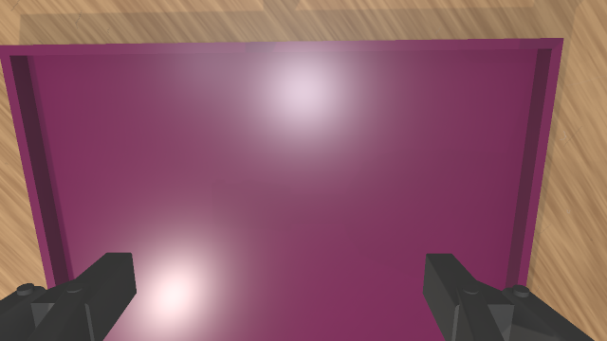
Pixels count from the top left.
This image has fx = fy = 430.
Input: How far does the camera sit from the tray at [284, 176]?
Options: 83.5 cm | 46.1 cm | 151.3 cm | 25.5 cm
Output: 25.5 cm
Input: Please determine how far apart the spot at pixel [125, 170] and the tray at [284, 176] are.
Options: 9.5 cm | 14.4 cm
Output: 9.5 cm
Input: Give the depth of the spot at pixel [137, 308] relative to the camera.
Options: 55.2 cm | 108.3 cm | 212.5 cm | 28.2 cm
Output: 28.2 cm
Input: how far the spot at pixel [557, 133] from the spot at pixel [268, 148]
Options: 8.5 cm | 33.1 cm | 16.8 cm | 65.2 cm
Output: 16.8 cm
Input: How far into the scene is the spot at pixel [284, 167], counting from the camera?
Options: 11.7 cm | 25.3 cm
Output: 25.3 cm
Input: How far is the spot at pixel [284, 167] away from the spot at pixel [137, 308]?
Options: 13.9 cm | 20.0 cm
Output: 13.9 cm
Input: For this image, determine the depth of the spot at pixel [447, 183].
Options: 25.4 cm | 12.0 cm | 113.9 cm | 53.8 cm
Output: 25.4 cm
